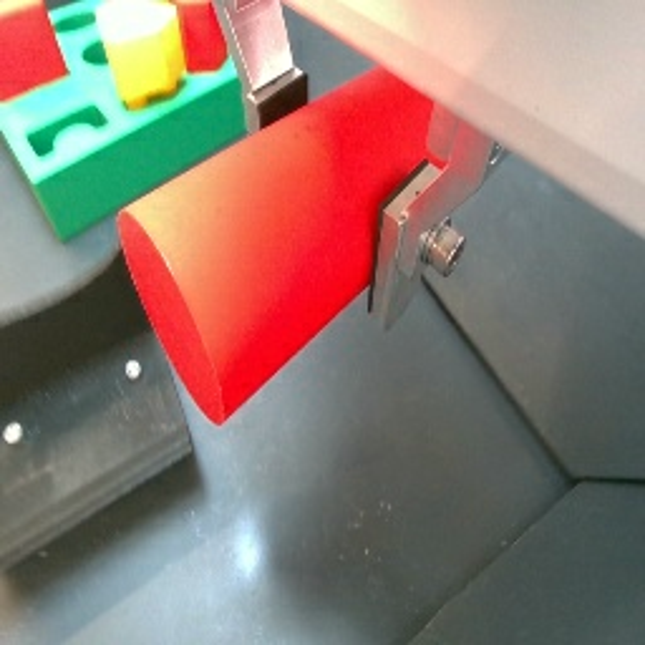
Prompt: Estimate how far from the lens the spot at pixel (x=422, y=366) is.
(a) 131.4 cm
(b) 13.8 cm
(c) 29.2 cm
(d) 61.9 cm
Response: (c) 29.2 cm

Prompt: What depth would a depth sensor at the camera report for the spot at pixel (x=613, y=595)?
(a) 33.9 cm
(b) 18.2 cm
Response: (b) 18.2 cm

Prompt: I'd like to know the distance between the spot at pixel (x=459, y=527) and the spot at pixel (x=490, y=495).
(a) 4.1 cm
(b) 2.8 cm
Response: (b) 2.8 cm

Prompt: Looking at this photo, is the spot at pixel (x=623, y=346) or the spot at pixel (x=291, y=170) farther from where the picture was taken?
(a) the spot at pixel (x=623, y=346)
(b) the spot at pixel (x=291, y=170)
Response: (a) the spot at pixel (x=623, y=346)

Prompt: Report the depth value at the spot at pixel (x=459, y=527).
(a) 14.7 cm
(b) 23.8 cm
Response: (b) 23.8 cm

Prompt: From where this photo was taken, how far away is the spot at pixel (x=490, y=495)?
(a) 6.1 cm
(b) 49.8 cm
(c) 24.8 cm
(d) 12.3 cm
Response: (c) 24.8 cm

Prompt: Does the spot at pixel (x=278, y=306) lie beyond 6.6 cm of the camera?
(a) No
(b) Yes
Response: (b) Yes

